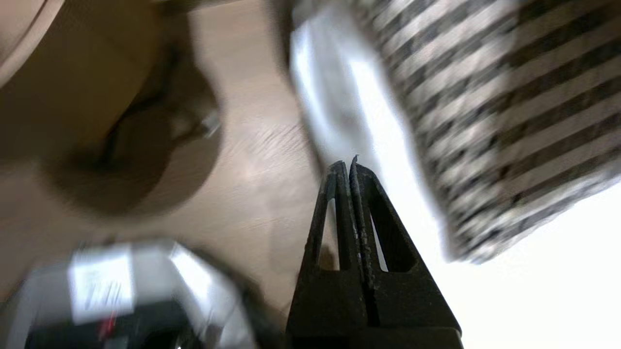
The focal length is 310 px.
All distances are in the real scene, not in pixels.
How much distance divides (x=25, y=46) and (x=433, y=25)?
1.086 feet

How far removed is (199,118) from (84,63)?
54.9 cm

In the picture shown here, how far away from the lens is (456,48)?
213 millimetres

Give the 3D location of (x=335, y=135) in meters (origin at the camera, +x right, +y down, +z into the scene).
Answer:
(0.034, -0.058, 0.451)

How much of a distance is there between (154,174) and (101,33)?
0.570 m

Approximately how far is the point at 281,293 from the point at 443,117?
28.11 inches

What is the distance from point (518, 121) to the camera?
0.698ft

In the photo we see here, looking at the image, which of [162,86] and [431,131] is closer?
[431,131]

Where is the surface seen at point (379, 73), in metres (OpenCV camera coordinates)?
(0.071, -0.106, 0.323)

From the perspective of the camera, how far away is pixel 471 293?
0.326 m

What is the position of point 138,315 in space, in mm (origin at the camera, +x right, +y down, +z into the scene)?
(-314, 255, 564)

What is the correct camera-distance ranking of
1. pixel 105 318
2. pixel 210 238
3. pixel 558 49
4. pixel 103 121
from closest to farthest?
pixel 558 49
pixel 103 121
pixel 105 318
pixel 210 238

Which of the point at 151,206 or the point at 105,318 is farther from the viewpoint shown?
the point at 151,206

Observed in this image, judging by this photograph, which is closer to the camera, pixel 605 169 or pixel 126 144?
pixel 605 169

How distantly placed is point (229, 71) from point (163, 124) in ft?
0.772

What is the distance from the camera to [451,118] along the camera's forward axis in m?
0.226

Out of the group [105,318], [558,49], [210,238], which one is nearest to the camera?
[558,49]

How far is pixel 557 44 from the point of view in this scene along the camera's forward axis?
19.9 cm

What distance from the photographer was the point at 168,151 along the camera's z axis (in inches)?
33.36

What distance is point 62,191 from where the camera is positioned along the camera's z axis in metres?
0.826

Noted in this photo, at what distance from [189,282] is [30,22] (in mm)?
447

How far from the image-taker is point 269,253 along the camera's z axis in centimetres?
83.1

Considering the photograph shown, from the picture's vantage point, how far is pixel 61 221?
820mm
